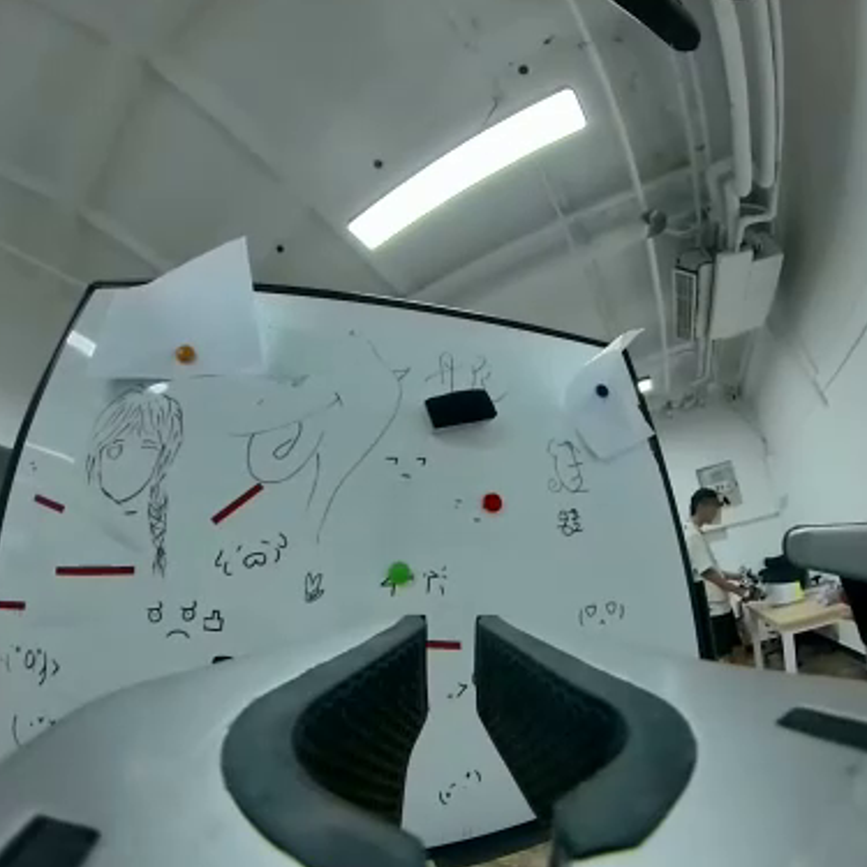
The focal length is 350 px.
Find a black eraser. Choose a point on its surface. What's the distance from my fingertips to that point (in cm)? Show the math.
Where the fingertips would meet: at (473, 607), depth ≈ 11.0 cm
Black eraser: at (451, 410), depth ≈ 54.4 cm
Ahead = object depth − fingertip depth = 54.4 − 11.0 = 43.4 cm
Right of the fingertips ≈ -0.5 cm
Down from the fingertips ≈ -11.1 cm
Distance = √(ahead² + right² + down²) = √(43.4² + (-0.5)² + (-11.1)²) = 44.8 cm
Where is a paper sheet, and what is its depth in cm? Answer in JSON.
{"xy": [611, 421], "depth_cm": 69.2}
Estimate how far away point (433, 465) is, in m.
0.53
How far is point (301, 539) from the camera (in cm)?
43.2
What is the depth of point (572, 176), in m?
1.84
